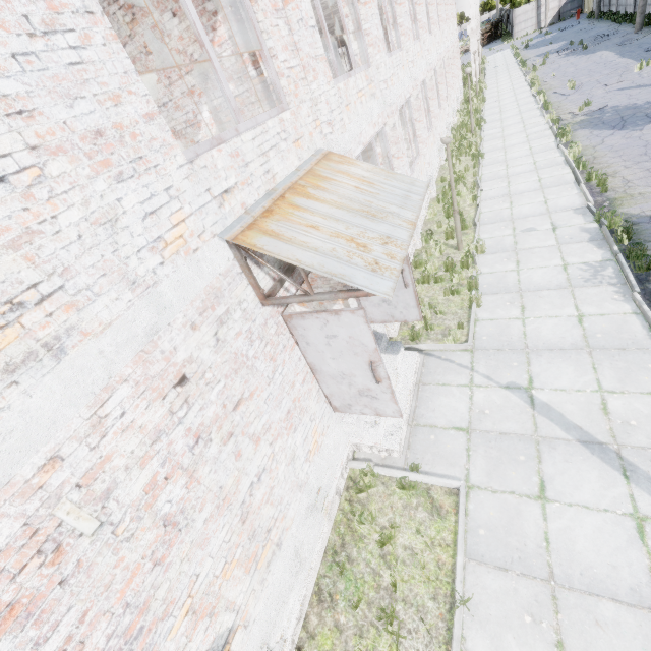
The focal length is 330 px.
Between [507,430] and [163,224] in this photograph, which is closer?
[163,224]

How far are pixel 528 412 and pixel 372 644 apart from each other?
4158 millimetres

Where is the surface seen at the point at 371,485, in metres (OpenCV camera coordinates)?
(0.78, 2.71, 5.50)

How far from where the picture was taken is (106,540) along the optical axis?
238 cm

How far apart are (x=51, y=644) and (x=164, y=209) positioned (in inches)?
126

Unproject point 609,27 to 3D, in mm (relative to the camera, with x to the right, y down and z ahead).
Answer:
(26913, -28165, 30812)

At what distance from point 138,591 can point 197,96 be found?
22.7ft

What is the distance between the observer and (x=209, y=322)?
3.30 meters

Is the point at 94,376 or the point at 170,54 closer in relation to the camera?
the point at 94,376

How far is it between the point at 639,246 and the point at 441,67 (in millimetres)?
16741

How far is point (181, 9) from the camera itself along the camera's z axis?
4.92 metres

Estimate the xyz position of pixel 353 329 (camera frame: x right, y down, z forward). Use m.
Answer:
(0.35, 0.04, 4.09)

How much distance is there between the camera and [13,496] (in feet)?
6.41

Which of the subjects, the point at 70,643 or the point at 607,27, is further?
the point at 607,27

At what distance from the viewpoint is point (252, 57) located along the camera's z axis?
5.02 metres

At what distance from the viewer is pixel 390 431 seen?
5.97m

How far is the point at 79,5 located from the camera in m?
2.38

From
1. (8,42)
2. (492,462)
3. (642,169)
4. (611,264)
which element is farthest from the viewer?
(642,169)

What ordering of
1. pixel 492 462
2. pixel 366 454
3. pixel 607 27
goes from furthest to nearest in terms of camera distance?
pixel 607 27 > pixel 366 454 > pixel 492 462

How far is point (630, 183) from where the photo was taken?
9.90 meters

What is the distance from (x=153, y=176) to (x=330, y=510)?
17.2ft

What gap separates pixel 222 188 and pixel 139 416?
243 centimetres

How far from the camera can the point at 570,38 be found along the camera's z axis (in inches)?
1352
